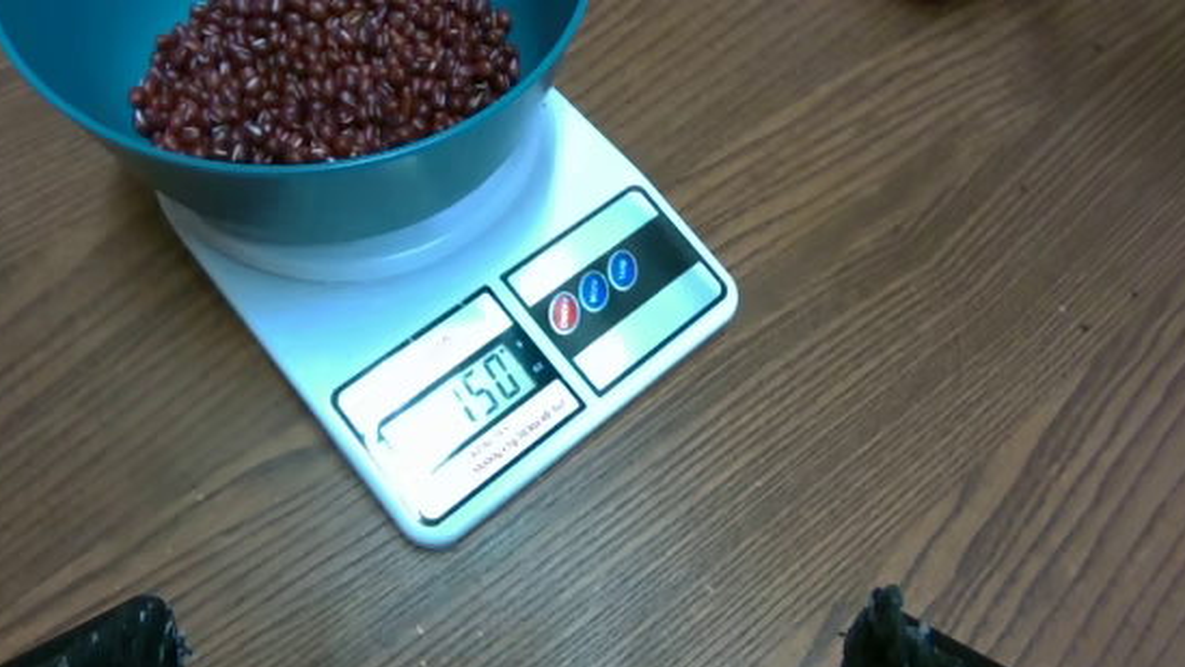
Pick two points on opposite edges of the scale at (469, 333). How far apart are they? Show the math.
Physical span ≈ 14.9 cm
Edge pixels: (292, 383), (608, 142)
Apparent span = √((608 − 292)² + (383 − 142)²) = 397 px
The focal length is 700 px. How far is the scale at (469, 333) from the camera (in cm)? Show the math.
Depth = focal length × physical span / apparent span = 700 × 14.9 / 397 = 26.3 cm
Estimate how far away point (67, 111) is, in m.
0.163
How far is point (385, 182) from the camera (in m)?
0.179
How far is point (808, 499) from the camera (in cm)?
25.1
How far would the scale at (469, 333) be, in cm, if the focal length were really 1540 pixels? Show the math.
Depth = focal length × physical span / apparent span = 1540 × 14.9 / 397 = 57.8 cm
